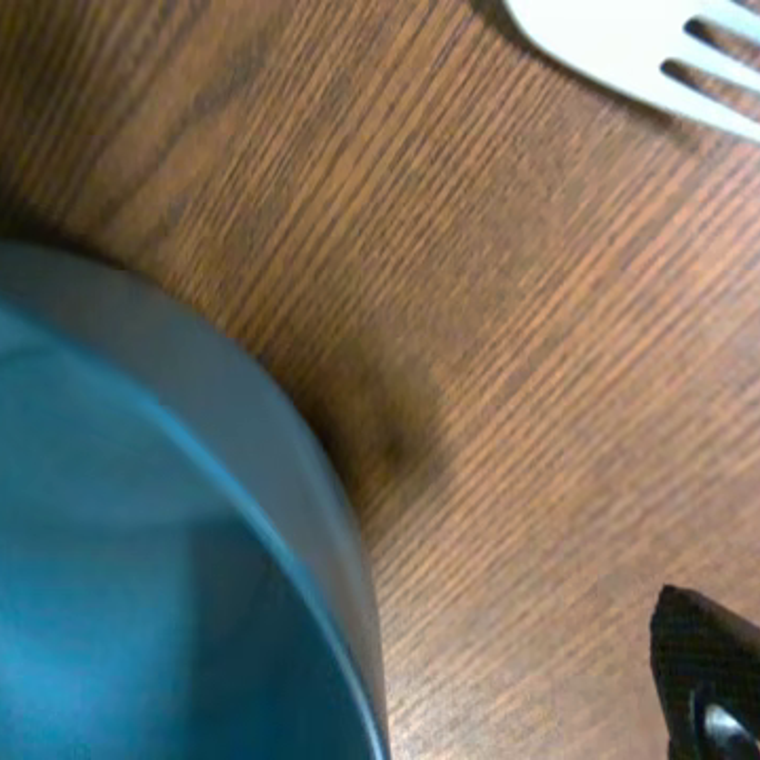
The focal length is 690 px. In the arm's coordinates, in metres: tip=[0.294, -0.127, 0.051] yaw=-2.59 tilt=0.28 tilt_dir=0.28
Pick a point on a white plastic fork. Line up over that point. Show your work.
White plastic fork: at (695, 51)
Spot straight below the gripper: (362, 443)
Error right in the picture ≈ 0.051 m
Error up in the picture ≈ 0.077 m
Picture right, in the arm's axes = (cos(yaw), sin(yaw)) = (cos(-2.59), sin(-2.59)) = (-0.852, -0.524)
Picture up, in the arm's axes = (-sin(yaw), cos(yaw)) = (0.524, -0.852)
Move = error right × picture right + error up × picture up = 0.051 × (-0.852, -0.524) + 0.077 × (0.524, -0.852) = (-0.003, -0.092) m
New position = tip + move = (0.294, -0.127) + (-0.003, -0.092) = (0.291, -0.219) m
Length of the move = √((-0.003)² + (-0.092)²) = 0.092 m
Already lined up (within 0.02 m)? 0.092 ≥ 0.02, so no
